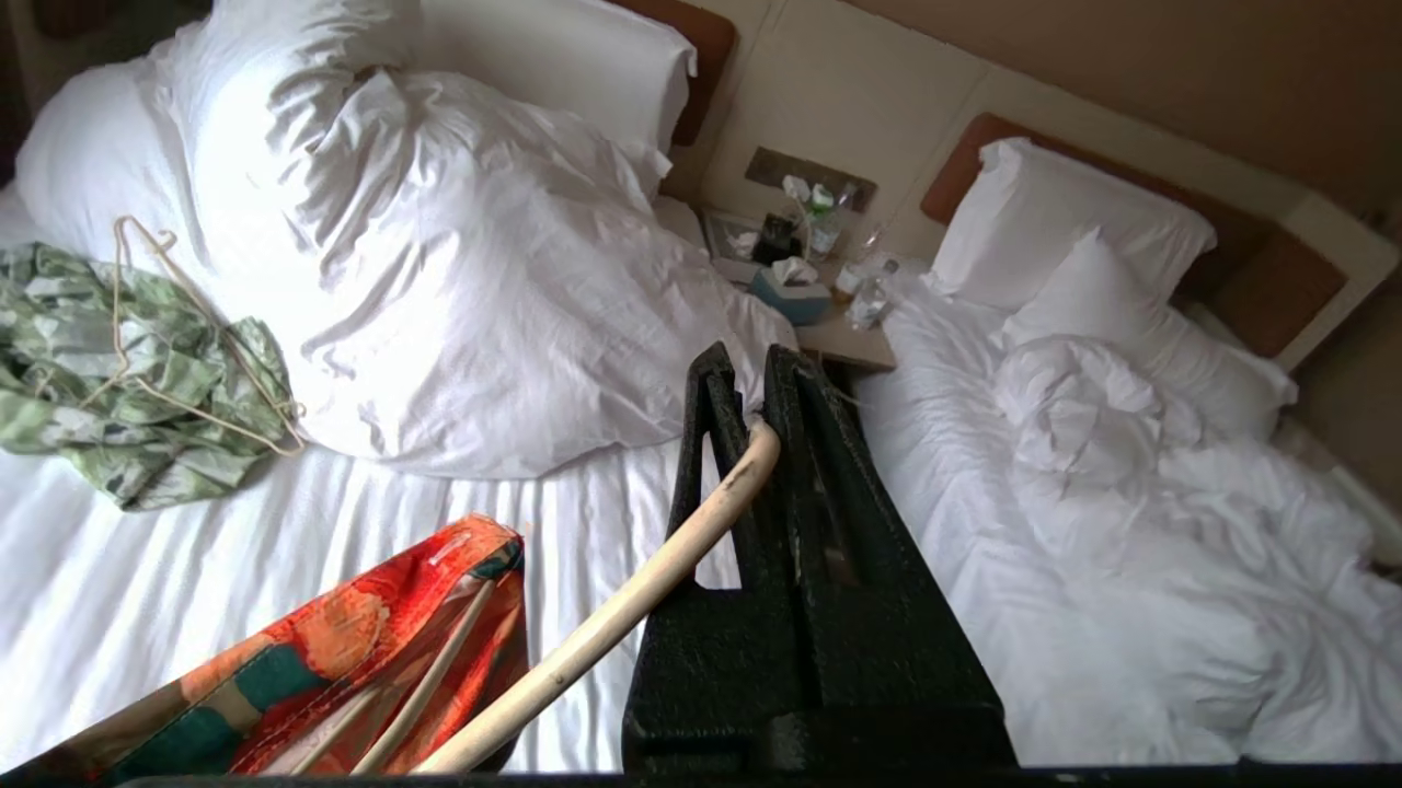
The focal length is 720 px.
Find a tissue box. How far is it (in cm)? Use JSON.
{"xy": [815, 299], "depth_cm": 162.6}
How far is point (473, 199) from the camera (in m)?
0.912
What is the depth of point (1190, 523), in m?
1.160
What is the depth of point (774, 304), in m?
1.598
